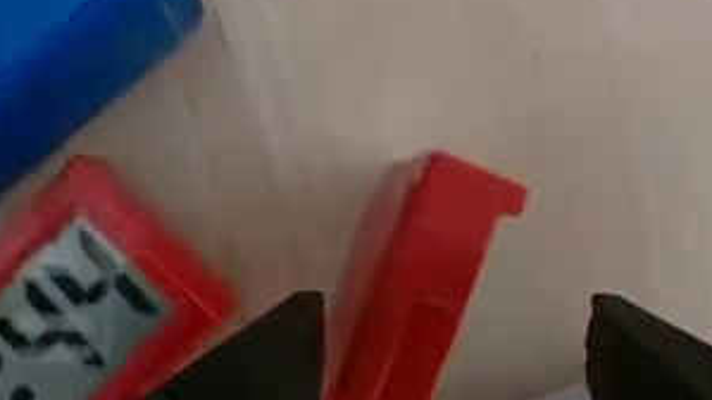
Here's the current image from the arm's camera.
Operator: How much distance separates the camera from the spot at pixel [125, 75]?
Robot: 13.2 centimetres
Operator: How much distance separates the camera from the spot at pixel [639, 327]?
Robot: 9.2 centimetres
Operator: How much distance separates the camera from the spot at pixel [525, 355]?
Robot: 14.8 centimetres
